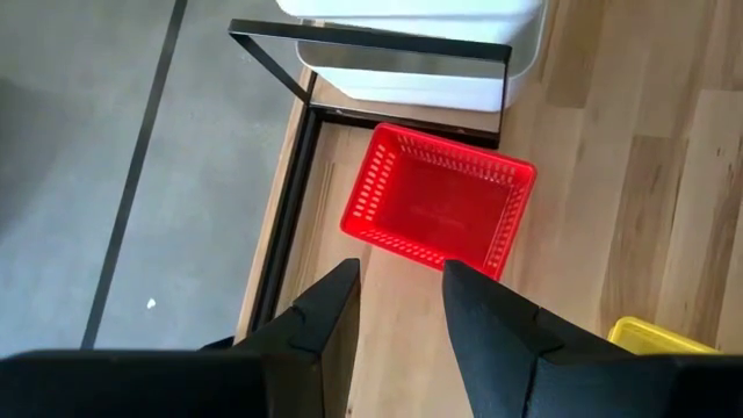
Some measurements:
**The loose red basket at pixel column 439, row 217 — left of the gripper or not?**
no

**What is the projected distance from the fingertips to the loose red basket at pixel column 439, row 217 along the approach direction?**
The loose red basket at pixel column 439, row 217: 26.8 centimetres.

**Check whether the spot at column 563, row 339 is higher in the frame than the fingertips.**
No.

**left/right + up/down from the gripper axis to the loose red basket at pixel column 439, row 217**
Shift 5.6 centimetres right and 8.3 centimetres down.

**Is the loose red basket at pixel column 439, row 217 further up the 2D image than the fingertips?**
Yes.

